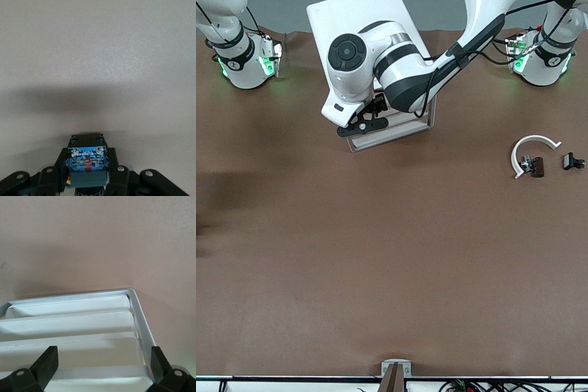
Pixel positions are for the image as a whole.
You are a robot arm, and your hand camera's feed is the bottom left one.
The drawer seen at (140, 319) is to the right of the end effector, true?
yes
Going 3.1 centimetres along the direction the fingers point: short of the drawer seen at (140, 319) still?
yes
